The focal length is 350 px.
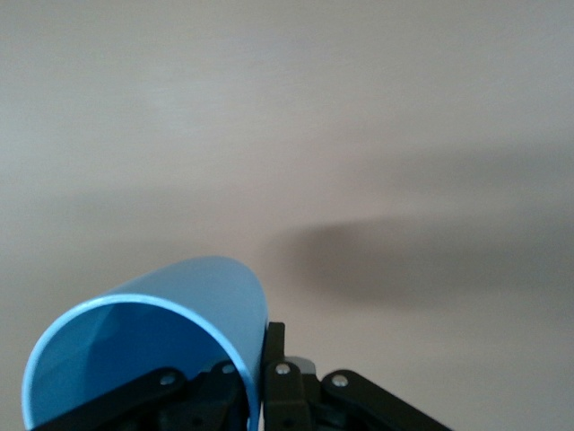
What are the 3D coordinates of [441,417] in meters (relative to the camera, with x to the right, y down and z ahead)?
(0.143, 0.188, 0.322)

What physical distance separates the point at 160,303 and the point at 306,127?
0.203m

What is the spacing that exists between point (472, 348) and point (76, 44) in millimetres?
429

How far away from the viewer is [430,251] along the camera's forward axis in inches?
11.24

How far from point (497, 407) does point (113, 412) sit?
341 millimetres

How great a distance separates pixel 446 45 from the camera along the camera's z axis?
0.245 m

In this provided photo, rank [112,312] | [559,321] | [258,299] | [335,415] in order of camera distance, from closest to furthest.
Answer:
1. [335,415]
2. [112,312]
3. [258,299]
4. [559,321]

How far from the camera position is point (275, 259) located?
310 mm

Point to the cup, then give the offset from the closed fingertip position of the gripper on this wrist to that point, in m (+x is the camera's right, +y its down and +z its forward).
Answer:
[171,333], offset (-0.050, 0.001, 0.015)

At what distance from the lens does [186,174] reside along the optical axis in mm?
304

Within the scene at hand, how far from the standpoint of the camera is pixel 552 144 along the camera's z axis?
0.821ft

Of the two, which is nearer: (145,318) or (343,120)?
(145,318)

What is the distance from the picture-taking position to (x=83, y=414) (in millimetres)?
95

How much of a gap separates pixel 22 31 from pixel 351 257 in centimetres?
34.2

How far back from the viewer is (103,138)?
0.309 metres

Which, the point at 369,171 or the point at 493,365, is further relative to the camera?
the point at 493,365

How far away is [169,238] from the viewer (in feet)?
1.061

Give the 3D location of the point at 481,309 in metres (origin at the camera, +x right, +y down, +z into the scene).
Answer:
(0.162, 0.078, 0.290)
